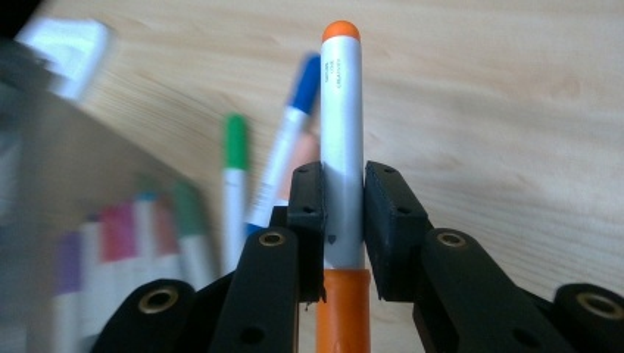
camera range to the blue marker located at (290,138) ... 209 mm
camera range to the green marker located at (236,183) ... 213 mm
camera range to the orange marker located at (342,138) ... 106 mm
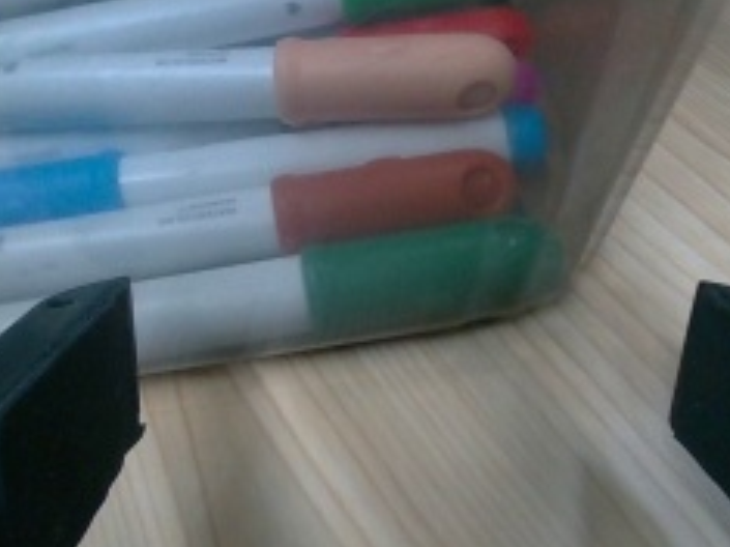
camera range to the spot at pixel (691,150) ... 161 mm
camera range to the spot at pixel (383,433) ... 122 mm
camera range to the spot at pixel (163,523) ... 116 mm
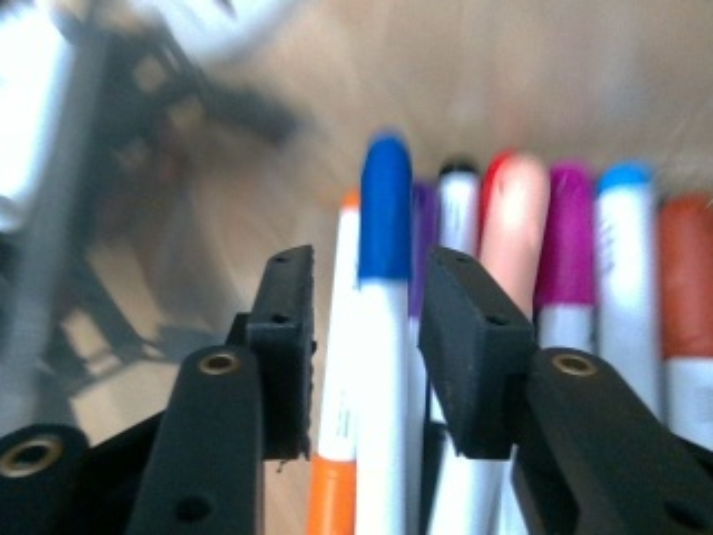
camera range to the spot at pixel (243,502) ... 51 mm
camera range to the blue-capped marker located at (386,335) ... 142 mm
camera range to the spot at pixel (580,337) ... 146 mm
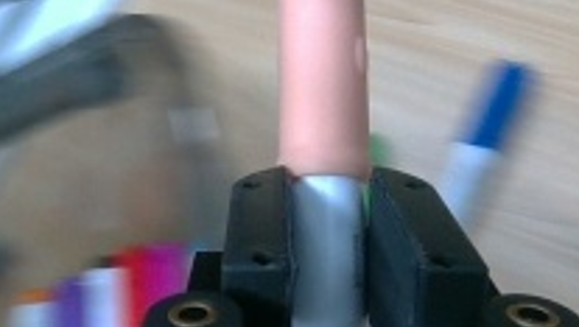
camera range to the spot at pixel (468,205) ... 255 mm
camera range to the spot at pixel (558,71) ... 278 mm
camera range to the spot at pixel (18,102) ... 222 mm
